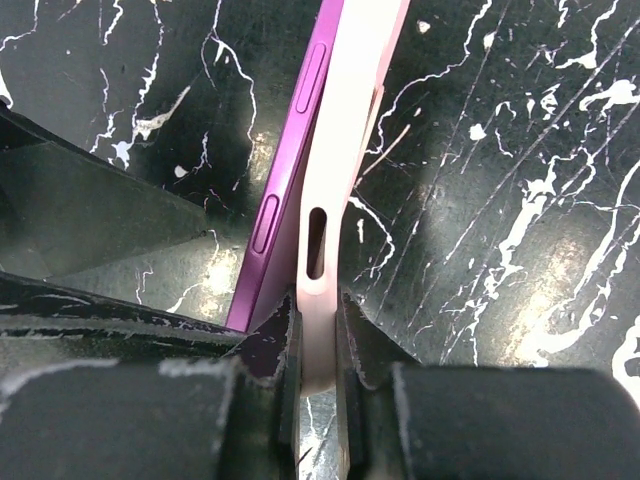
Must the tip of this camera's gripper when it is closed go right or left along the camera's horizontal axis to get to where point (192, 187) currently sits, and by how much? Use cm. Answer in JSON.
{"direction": "left", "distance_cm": 6.1}

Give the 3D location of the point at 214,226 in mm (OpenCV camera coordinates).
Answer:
(-53, -9, 190)

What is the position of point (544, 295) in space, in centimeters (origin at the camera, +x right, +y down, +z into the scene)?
(9.9, 2.3, 17.5)

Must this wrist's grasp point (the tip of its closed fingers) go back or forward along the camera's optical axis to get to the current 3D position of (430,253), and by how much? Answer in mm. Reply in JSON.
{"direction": "forward", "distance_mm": 29}

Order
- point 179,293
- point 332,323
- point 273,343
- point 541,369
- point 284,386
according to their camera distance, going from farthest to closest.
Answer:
point 179,293, point 332,323, point 273,343, point 284,386, point 541,369

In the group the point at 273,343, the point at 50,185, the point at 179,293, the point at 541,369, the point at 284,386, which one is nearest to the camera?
the point at 541,369

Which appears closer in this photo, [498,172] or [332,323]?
[332,323]

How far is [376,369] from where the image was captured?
2.93 inches

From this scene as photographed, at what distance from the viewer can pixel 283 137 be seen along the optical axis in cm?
10.6

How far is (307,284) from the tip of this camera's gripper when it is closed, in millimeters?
40

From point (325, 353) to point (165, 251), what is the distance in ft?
0.39

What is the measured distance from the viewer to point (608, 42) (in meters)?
0.15

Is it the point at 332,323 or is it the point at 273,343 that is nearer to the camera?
the point at 273,343

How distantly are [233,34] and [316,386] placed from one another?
0.15 metres

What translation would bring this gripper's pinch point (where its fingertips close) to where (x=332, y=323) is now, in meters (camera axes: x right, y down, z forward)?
(0.004, 0.003, -0.037)

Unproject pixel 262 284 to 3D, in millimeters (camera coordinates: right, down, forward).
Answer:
(-18, 12, 115)

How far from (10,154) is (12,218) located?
0.91 inches

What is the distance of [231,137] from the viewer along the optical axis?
18.0 cm

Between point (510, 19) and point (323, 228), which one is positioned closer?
point (323, 228)

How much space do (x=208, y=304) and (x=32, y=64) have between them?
0.470 ft

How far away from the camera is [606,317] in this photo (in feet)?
0.57

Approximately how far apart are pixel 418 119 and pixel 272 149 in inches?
2.59

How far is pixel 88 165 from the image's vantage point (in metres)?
0.14

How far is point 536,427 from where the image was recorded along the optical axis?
0.03 m

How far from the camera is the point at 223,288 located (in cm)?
19.6

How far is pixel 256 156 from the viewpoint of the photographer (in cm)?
18.0

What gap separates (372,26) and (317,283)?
0.07 m
